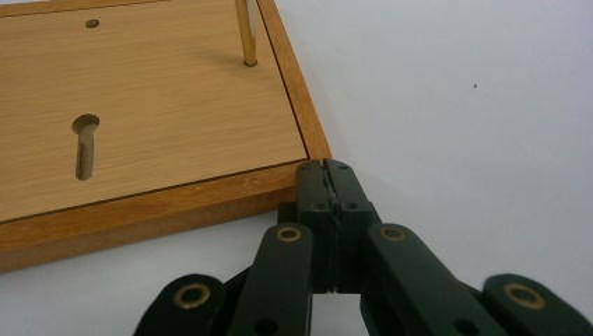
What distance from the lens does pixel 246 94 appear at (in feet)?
0.41

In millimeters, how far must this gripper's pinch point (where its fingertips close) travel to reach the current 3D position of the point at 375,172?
37

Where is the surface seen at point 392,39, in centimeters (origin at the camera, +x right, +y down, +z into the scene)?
(5.7, -7.6, 17.9)

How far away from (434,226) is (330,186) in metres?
0.07

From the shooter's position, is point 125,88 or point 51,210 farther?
point 125,88

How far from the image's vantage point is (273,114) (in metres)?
0.12

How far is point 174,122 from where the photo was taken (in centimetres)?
11.6

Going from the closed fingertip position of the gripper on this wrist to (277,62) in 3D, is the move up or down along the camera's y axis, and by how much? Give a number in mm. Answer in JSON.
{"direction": "up", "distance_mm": 53}

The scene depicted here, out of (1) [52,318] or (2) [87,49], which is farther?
(2) [87,49]

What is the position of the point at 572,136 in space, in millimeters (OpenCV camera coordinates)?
(141, -16, 154)

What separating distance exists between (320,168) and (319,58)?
96mm

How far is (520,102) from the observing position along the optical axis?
16.3 cm

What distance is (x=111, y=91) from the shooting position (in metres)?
0.12

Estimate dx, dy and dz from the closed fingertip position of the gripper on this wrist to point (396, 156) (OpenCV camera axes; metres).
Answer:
(0.038, -0.012, 0.029)

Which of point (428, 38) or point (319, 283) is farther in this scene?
point (428, 38)

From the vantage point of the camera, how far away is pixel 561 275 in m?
0.12

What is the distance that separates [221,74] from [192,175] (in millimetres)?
48

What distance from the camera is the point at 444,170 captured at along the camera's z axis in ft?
0.46

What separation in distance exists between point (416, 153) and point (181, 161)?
104 millimetres

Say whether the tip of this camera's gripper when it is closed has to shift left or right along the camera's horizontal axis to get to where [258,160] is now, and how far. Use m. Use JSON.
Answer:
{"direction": "left", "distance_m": 0.023}

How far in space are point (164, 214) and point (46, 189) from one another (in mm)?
41

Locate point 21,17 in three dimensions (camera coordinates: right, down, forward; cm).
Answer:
(-12.4, -6.8, 13.8)

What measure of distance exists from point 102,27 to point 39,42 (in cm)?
2.6

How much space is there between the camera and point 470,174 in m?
0.14

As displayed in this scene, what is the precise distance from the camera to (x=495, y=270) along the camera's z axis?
0.394 feet

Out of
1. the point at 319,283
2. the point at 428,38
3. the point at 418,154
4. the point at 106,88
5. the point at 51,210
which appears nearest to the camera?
the point at 319,283

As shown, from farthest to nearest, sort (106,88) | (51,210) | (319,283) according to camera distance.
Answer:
(106,88) → (51,210) → (319,283)
